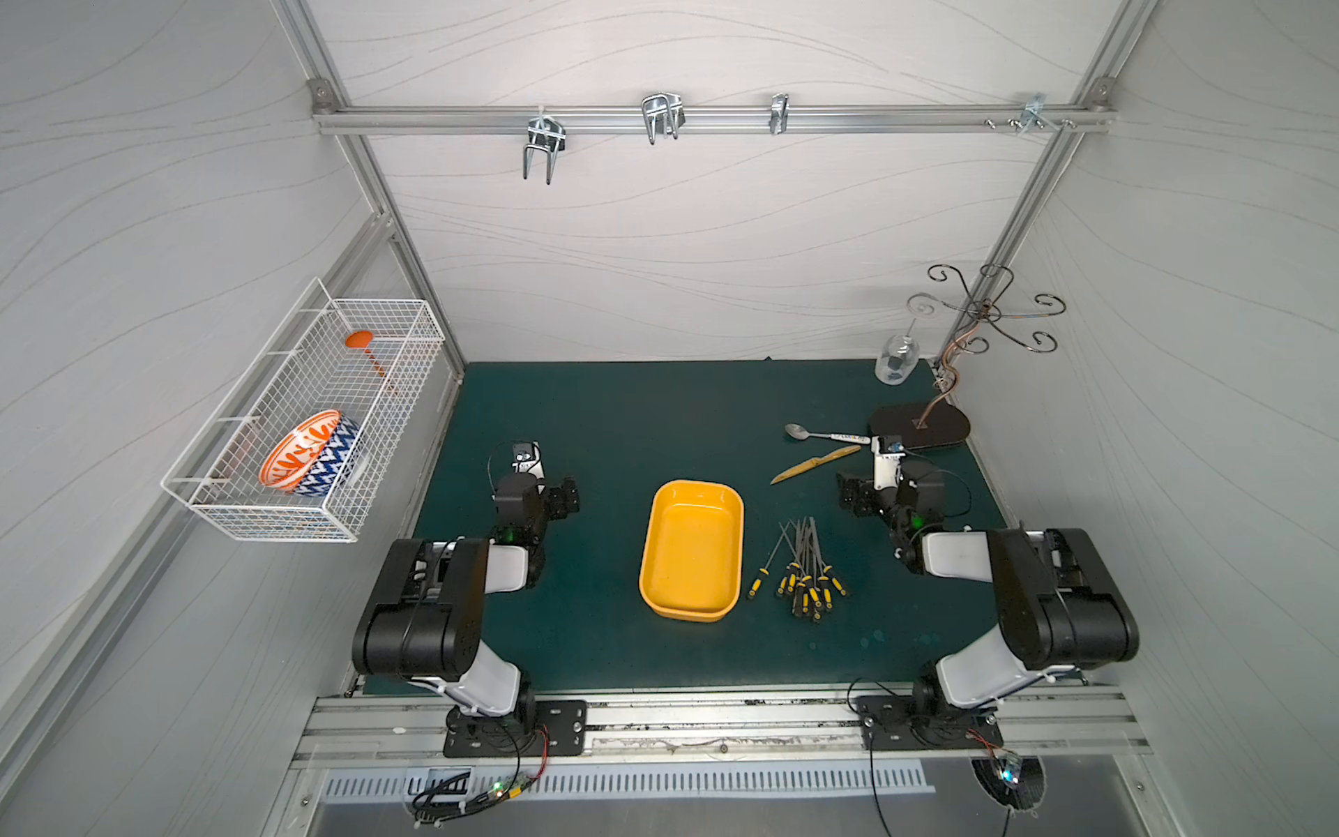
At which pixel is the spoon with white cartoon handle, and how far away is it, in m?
(791, 430), 1.095 m
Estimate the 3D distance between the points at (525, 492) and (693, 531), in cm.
34.1
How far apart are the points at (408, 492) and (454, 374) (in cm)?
32.4
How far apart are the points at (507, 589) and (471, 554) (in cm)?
17.3
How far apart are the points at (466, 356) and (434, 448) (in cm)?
24.2
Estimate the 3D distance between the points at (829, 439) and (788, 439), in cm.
8.9
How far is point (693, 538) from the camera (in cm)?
93.2
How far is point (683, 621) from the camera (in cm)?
83.7
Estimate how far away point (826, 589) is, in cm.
87.6
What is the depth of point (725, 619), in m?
0.846
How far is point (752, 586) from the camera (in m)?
0.881
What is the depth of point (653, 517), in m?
0.905
